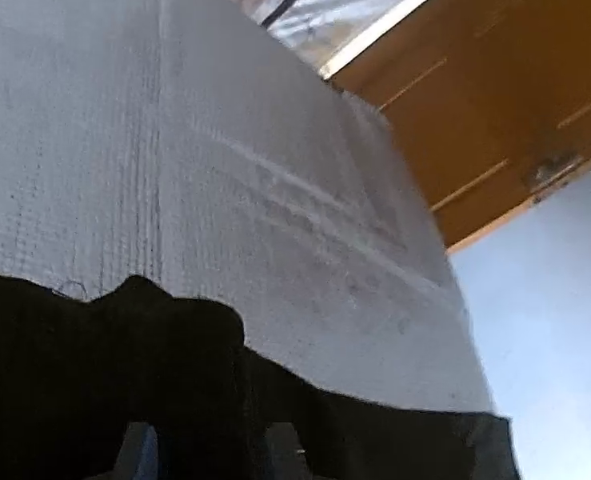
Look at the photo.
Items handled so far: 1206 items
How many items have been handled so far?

So far, 1206 items have been handled.

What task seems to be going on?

Possibly handling black fabric

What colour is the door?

Brown

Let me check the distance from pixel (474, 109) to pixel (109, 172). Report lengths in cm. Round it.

Around 143 cm.

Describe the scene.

A tilted view shows a large grey textured surface with a few pale streaks or creases across it. Black material covers the bottom of the view, with the tips of two dark gripper fingers at the lower edge. A brown wooden door and a pale bluish wall are at the right.

